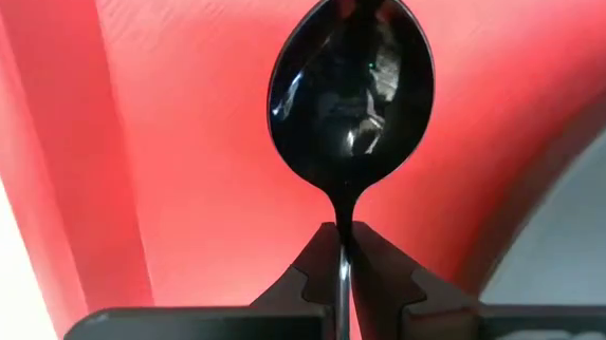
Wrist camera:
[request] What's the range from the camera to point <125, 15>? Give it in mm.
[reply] 87
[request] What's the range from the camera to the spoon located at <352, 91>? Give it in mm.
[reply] 89
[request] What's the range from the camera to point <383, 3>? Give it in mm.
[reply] 84
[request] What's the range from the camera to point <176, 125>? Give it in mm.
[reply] 99
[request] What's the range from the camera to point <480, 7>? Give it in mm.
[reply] 103
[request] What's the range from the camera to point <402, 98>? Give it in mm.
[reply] 91
